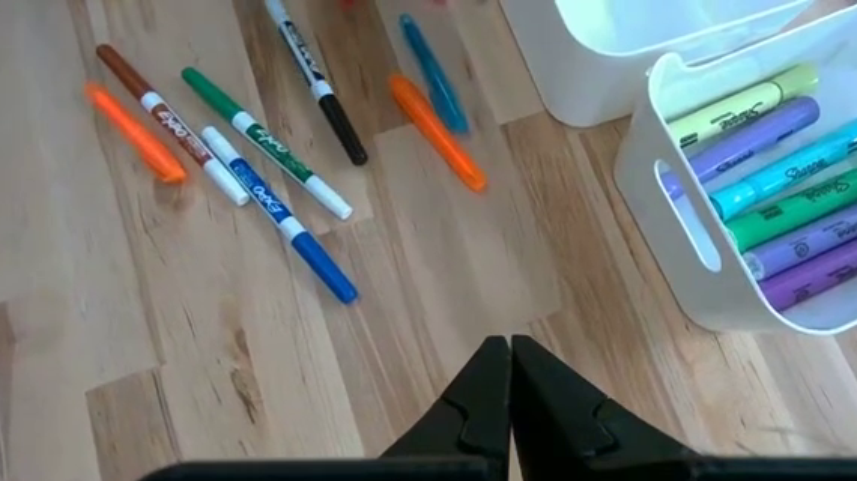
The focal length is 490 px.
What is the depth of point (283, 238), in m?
0.279
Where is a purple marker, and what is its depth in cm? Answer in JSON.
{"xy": [826, 233], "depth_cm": 26.3}
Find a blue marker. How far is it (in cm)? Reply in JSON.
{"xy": [295, 232], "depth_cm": 26.9}
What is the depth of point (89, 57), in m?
0.302
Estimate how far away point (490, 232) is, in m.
0.282
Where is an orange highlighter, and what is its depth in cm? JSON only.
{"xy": [408, 96], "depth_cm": 29.1}
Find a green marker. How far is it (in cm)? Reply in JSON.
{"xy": [214, 96], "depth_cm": 28.8}
